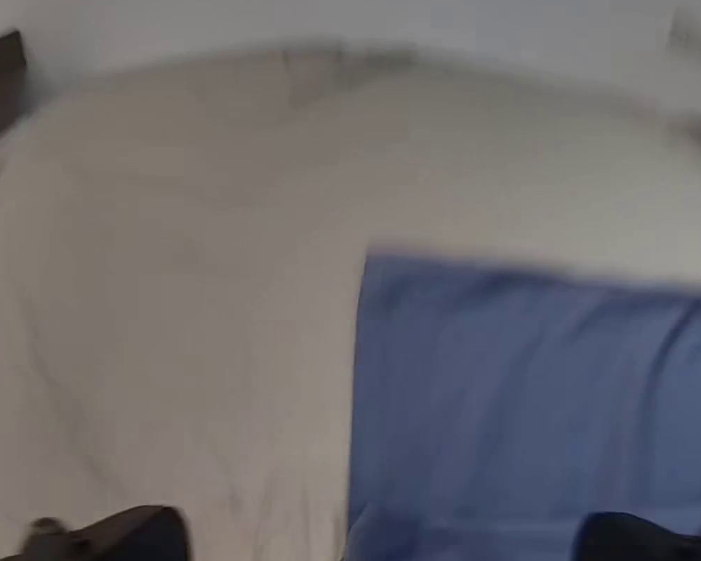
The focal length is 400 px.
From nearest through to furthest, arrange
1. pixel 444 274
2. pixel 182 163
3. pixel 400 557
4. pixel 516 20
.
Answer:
pixel 400 557, pixel 444 274, pixel 182 163, pixel 516 20

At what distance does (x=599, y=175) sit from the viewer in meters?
0.445

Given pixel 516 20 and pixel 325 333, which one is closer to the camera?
pixel 325 333

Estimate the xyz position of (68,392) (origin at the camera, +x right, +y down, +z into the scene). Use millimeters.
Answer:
(-186, 67, 214)

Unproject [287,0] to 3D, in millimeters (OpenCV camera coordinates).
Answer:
(-170, -703, 847)

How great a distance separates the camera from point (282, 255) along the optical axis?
1.015 ft

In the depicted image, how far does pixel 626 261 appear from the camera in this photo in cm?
31.4

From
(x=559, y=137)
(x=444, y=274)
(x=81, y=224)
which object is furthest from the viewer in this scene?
(x=559, y=137)

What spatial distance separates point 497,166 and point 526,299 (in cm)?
21.9

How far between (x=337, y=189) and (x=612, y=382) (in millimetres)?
291

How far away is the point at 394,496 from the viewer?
0.578 ft

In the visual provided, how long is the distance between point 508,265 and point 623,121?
0.650 meters

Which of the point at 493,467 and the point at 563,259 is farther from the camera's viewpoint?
the point at 563,259

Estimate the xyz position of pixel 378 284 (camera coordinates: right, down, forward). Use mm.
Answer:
(20, 3, 285)

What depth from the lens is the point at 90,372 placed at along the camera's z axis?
0.226m

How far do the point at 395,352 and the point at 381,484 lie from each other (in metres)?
0.084

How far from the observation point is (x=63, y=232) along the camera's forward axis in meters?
0.350

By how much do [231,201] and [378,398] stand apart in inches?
9.68

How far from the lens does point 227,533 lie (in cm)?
16.0

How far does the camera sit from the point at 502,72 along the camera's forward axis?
0.839m

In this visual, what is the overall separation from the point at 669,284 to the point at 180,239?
0.446 m

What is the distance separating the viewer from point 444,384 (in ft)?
0.734

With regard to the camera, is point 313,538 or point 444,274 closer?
point 313,538
